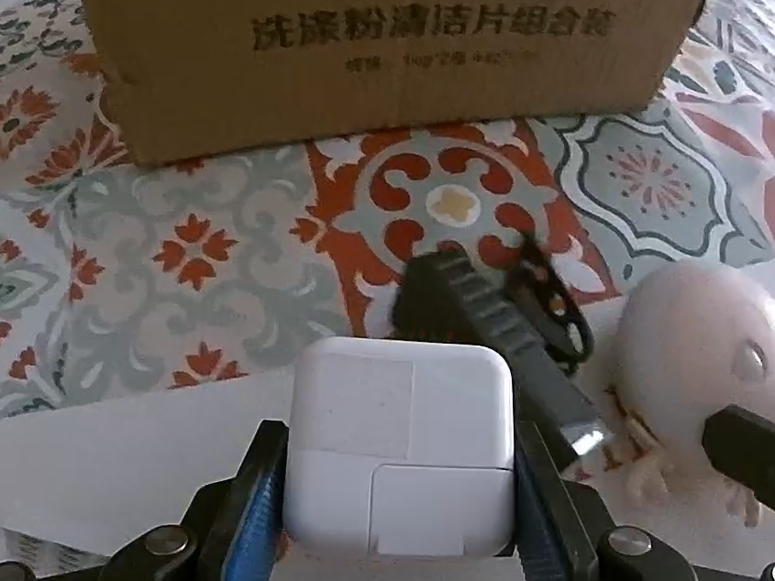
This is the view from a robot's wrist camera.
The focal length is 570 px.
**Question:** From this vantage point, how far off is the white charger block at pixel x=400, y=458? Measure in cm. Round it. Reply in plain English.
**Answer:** The white charger block at pixel x=400, y=458 has a depth from the camera of 10 centimetres.

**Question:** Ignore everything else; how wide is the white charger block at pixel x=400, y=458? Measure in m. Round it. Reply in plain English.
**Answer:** For the white charger block at pixel x=400, y=458, the width is 0.04 metres.

